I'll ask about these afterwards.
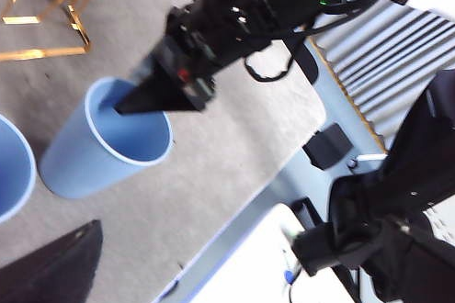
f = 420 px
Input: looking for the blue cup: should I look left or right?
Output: left
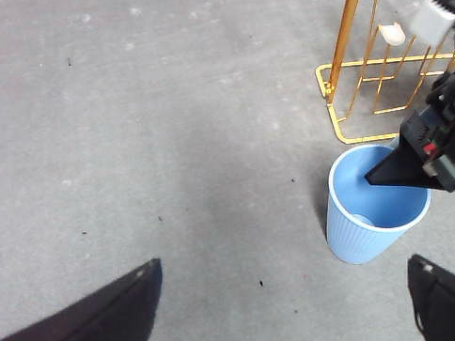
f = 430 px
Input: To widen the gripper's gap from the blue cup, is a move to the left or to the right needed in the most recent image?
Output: left
